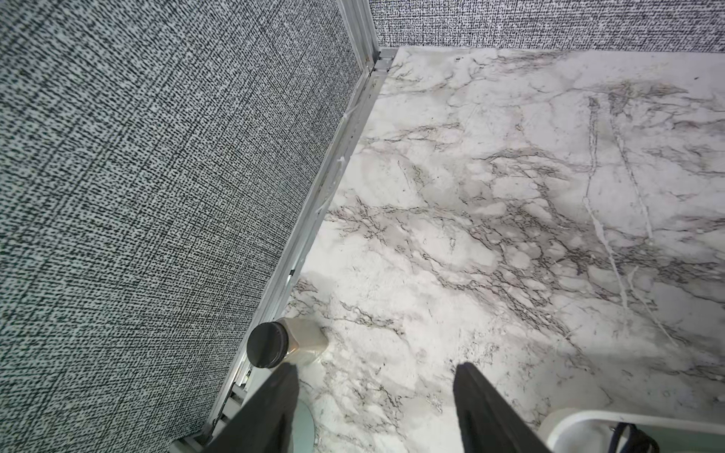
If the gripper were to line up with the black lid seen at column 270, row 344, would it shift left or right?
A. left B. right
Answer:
A
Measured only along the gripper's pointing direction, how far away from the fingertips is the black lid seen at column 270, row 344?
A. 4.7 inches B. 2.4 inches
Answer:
A
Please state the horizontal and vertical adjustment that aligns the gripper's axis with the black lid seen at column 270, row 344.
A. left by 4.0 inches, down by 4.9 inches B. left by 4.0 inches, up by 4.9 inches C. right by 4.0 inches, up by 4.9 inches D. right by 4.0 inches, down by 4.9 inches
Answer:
A
